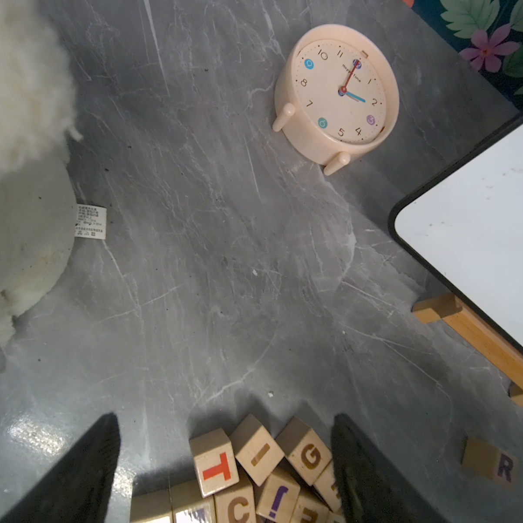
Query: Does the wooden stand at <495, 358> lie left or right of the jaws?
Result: right
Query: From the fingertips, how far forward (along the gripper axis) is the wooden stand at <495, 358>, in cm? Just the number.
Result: 14.2
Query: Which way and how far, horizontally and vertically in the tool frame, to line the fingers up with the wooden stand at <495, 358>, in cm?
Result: right by 24.7, down by 10.8
